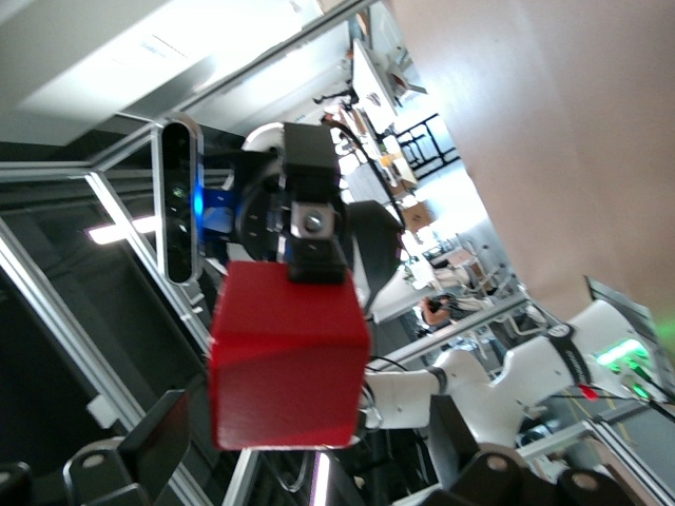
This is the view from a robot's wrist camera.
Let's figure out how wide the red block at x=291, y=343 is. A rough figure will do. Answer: roughly 2 inches
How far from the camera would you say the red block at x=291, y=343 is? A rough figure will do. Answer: About 6 inches.
